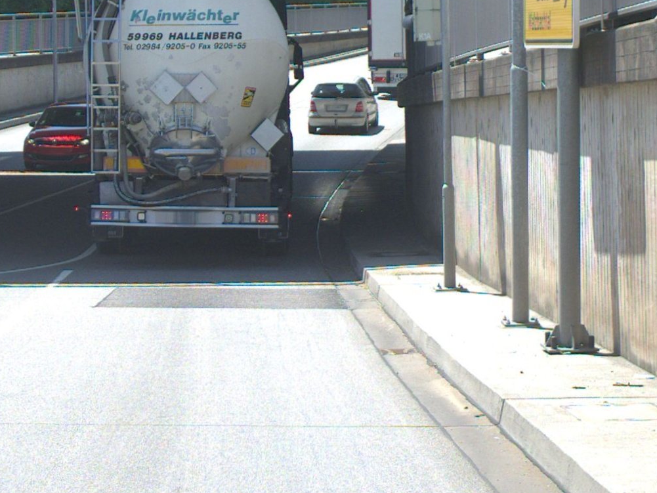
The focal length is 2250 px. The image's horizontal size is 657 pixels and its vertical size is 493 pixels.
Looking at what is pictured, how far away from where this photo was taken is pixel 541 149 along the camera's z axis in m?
17.6

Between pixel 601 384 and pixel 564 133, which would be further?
pixel 564 133

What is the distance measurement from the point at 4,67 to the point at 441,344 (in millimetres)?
50311

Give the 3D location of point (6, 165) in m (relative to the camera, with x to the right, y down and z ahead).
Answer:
(-7.32, -1.83, 50.79)

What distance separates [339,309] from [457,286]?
1.24 metres

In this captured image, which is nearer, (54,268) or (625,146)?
(625,146)

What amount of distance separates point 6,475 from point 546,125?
7.52m

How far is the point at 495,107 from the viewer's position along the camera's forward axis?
22.7 meters

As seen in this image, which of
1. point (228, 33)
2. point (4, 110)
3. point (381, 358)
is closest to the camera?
point (381, 358)

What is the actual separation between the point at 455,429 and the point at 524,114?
7.87 m

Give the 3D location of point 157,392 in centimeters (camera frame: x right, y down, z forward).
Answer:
(-114, 97, 1495)

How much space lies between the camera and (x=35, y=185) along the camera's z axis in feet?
148

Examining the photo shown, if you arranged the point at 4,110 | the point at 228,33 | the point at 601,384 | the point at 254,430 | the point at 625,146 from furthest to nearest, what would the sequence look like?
the point at 4,110 > the point at 228,33 > the point at 625,146 > the point at 601,384 > the point at 254,430

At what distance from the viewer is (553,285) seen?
63.3 feet

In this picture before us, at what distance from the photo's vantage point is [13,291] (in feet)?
78.1

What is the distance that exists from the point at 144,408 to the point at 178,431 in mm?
1079

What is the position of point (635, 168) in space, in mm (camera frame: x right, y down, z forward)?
(2058, -519, 15157)

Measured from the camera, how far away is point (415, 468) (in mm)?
11565

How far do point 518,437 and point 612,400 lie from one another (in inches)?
29.4

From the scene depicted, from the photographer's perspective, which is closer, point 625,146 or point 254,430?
point 254,430

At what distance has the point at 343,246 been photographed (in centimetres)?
3129

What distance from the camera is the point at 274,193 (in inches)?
1051

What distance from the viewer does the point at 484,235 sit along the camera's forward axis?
24255 mm
